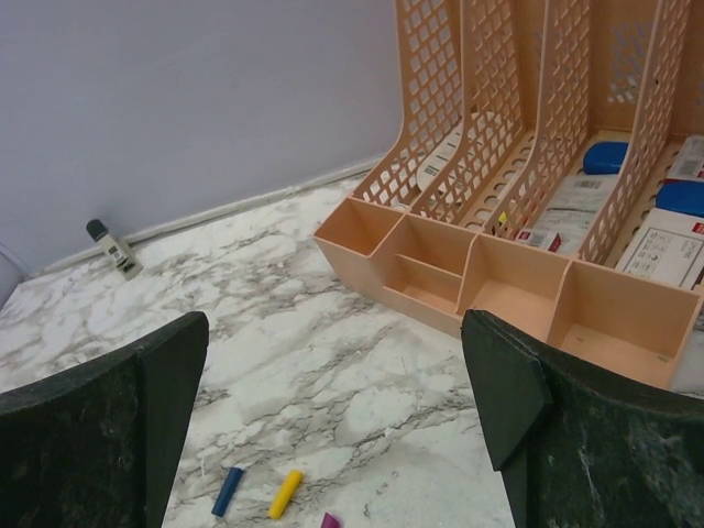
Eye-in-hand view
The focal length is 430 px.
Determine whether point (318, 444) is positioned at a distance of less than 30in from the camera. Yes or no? yes
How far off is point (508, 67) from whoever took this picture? about 19in
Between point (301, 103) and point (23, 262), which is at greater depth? point (23, 262)
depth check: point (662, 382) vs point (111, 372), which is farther point (662, 382)
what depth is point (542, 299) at about 15in
